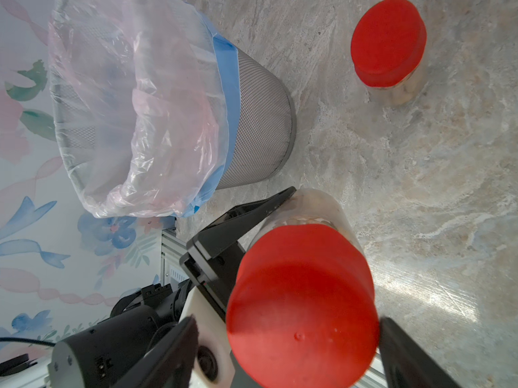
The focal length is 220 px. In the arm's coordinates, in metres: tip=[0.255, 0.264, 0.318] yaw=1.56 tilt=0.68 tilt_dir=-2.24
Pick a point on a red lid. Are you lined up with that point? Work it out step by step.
Red lid: at (303, 299)
Going straight down, the gripper lands at: (291, 328)
Offset right in the picture: about 0.009 m
Offset up in the picture: about 0.017 m
Picture right, in the arm's axes = (cos(yaw), sin(yaw)) = (cos(1.56), sin(1.56)) = (0.011, 1.000)
Picture up, in the arm's axes = (-sin(yaw), cos(yaw)) = (-1.000, 0.011)
Move = offset right * picture right + offset up * picture up = 0.009 * (0.011, 1.000) + 0.017 * (-1.000, 0.011) = (-0.017, 0.009) m
Goal = tip + move = (0.255, 0.264) + (-0.017, 0.009) = (0.238, 0.273) m
Length of the move = sqrt((-0.017)^2 + 0.009^2) = 0.019 m
Lined up (within 0.02 m)? 0.019 < 0.02, so yes
